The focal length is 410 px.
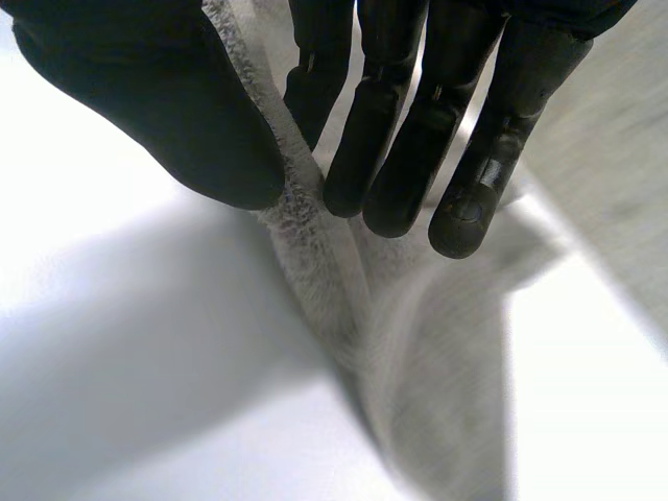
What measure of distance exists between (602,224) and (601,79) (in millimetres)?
201

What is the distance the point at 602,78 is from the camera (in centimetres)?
56.1

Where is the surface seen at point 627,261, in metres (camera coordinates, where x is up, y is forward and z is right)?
(-0.020, 0.570, 0.416)

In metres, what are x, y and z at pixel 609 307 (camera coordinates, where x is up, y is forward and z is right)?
(-0.079, 0.531, 0.363)

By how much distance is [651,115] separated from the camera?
533mm

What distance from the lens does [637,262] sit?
0.56 meters

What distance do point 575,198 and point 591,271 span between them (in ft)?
0.37

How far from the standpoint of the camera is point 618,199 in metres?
0.57

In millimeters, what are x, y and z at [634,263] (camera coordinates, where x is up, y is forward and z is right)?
(-23, 565, 421)

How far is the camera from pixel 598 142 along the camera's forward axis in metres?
0.57

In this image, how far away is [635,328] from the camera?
0.54m

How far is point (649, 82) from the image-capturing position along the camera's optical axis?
0.53 m

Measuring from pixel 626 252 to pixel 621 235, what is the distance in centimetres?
2.4

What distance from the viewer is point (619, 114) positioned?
554mm

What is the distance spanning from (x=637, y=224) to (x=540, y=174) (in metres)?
0.15

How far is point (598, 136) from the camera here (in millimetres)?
573

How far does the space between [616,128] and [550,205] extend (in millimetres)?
129
